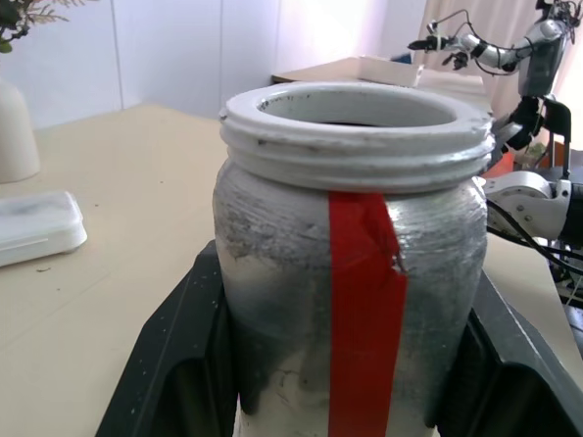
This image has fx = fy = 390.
Q: How much greater is the camera distance to pixel (x=72, y=209) than to pixel (x=435, y=424)?
A: 325 millimetres
Q: What is the direct line distance between pixel (x=72, y=209) and pixel (x=254, y=346)?
A: 396 millimetres
Q: the depth at pixel (x=430, y=314)?
A: 57 millimetres
Q: Tell me the distance from the viewpoint to pixel (x=245, y=173).
A: 61 millimetres
Q: How far back from the lens is pixel (x=254, y=346)?
A: 64 millimetres
